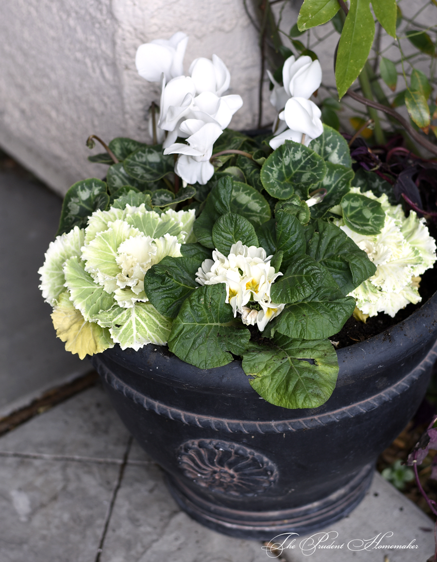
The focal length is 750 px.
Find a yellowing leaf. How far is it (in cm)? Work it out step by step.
Position in the image: (78, 330)
Endpoints: (55, 307), (100, 352)
Span in pixels = √((100 − 55)² + (352 − 307)²) = 64 px
True span ≈ 6.8 cm
Distance from the camera = focal length × true span ÷ span in pixels = 750 × 6.8 ÷ 64 = 79.7 cm
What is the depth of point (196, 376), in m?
0.747
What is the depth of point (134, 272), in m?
0.789
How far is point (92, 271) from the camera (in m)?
0.795
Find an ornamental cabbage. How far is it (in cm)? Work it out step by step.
Position in the image: (111, 277)
Endpoints: (66, 348), (154, 211)
Span in pixels = √((154 − 66)² + (348 − 211)²) = 163 px
True span ≈ 17.3 cm
Distance from the camera = focal length × true span ÷ span in pixels = 750 × 17.3 ÷ 163 = 79.6 cm
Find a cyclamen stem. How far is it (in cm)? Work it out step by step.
Position in the image: (230, 152)
Endpoints: (212, 155), (251, 154)
Span in pixels = √((251 − 212)² + (155 − 154)²) = 39 px
True span ≈ 4.5 cm
Distance from the camera = focal length × true span ÷ span in pixels = 750 × 4.5 ÷ 39 = 86.5 cm
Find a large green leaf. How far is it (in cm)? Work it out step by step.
Position in the image: (293, 371)
Endpoints: (243, 368), (337, 374)
Span in pixels = √((337 − 243)² + (374 − 368)²) = 94 px
True span ≈ 9.2 cm
Distance from the camera = focal length × true span ÷ span in pixels = 750 × 9.2 ÷ 94 = 73.4 cm
